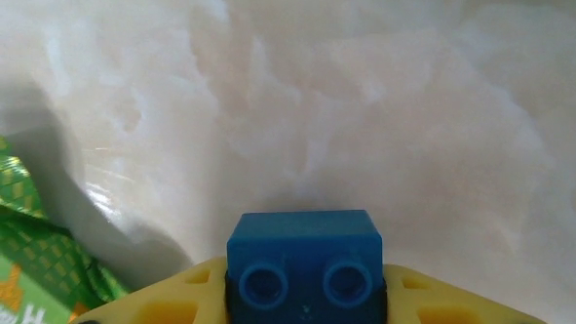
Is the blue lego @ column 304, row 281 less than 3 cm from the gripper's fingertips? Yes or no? Yes.
